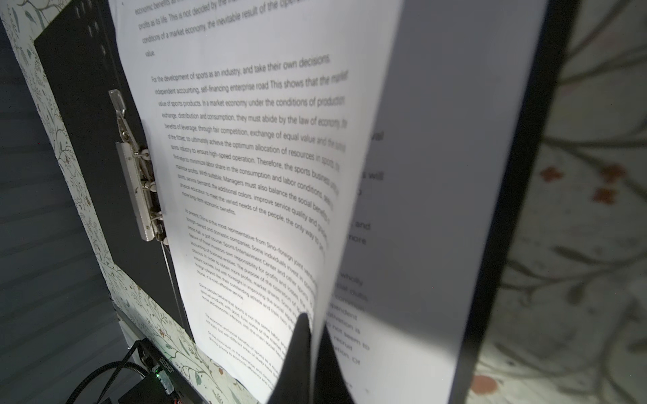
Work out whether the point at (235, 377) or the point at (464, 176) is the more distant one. point at (235, 377)
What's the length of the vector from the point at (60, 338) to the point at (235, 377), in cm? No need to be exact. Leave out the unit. 57
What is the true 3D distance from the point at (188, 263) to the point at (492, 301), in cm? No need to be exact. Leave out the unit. 21
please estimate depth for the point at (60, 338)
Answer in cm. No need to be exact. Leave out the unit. 49
